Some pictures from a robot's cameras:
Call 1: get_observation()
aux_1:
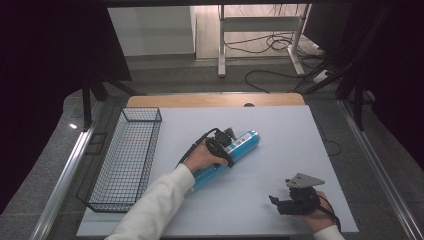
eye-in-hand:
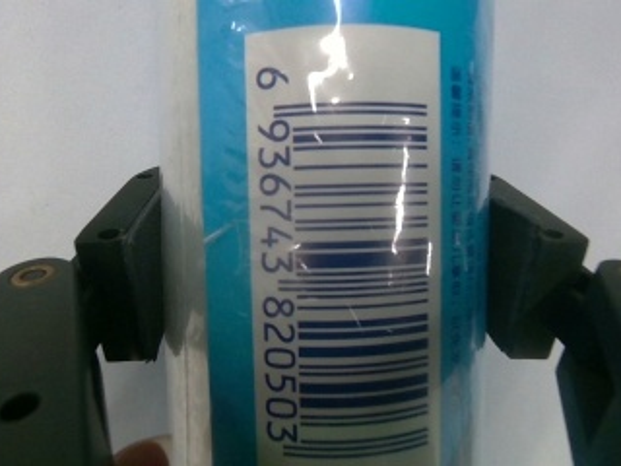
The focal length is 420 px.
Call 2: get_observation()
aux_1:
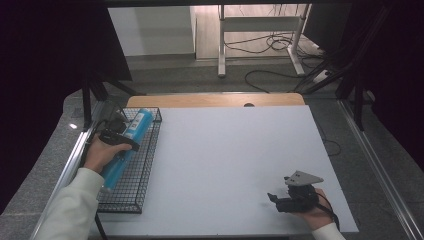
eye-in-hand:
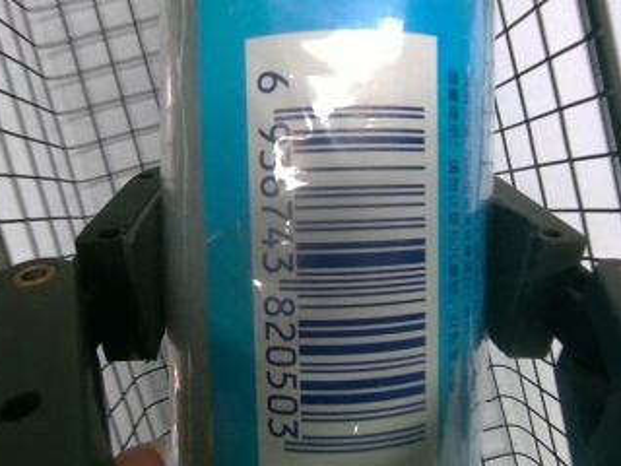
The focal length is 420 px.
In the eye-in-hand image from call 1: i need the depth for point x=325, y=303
It's about 66mm away.
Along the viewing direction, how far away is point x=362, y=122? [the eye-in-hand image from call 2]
I'd estimate 66mm.
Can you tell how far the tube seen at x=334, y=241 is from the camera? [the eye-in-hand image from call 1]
It's about 66mm away.
